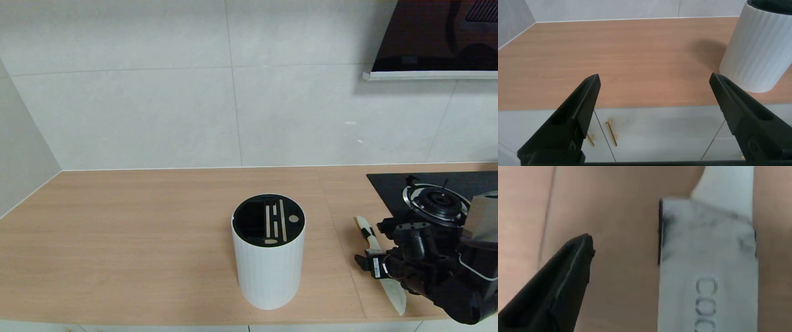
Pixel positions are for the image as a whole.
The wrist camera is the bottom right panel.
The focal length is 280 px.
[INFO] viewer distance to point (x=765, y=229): 15.8 cm
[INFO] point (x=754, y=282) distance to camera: 12.9 cm
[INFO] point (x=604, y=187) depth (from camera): 17.3 cm
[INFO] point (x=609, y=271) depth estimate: 16.4 cm
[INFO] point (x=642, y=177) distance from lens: 17.0 cm
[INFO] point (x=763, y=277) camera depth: 15.3 cm
